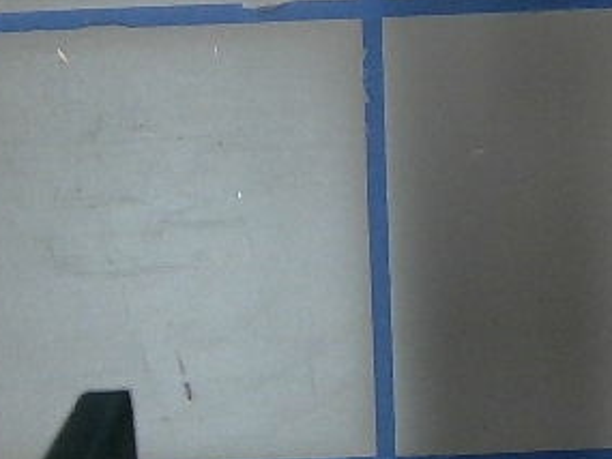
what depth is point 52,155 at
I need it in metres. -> 0.504 metres, roughly.
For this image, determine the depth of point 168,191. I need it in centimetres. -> The depth is 50.3 centimetres.
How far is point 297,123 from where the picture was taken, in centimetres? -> 49.2 centimetres.
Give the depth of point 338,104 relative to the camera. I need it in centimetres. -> Around 48.9 centimetres.
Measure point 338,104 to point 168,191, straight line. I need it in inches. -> About 3.7 inches.
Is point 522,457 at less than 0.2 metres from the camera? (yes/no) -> No.
